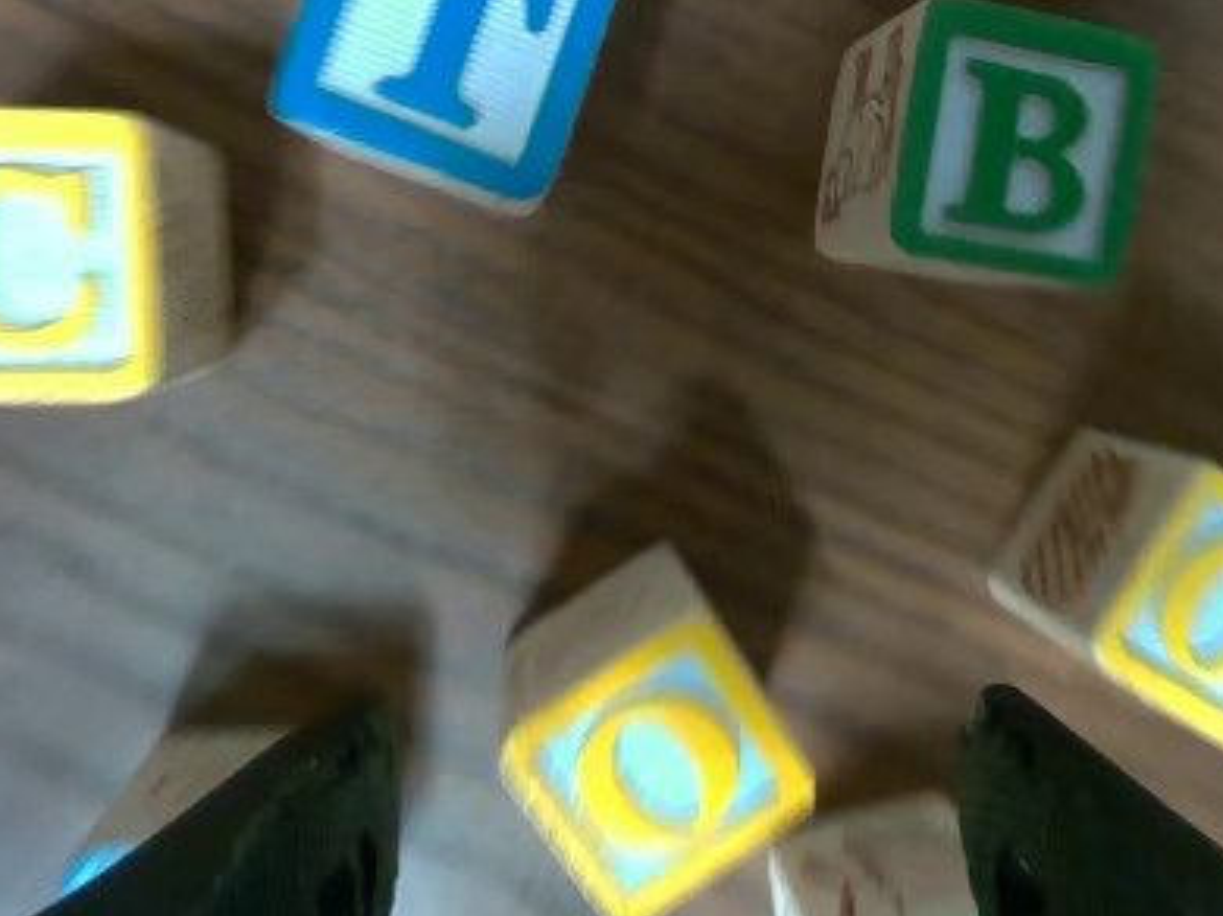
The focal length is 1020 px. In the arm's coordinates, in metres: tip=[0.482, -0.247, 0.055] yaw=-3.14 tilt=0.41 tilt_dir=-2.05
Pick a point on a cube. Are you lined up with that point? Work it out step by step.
Cube: at (653, 766)
Spot straight below the gripper: (622, 654)
Offset right in the image: about 0.003 m
Offset up in the image: about -0.014 m
Image right, in the arm's axes = (cos(yaw), sin(yaw)) = (cos(-3.14), sin(-3.14)) = (-1.000, -0.002)
Image up, in the arm's axes = (-sin(yaw), cos(yaw)) = (0.002, -1.000)
Move = offset right * image right + offset up * image up = 0.003 * (-1.000, -0.002) + (-0.014) * (0.002, -1.000) = (-0.003, 0.014) m
Target = tip + move = (0.482, -0.247) + (-0.003, 0.014) = (0.479, -0.233) m
Length of the move = sqrt((-0.003)^2 + 0.014^2) = 0.014 m
Lined up (within 0.02 m)? 0.014 < 0.02, so yes
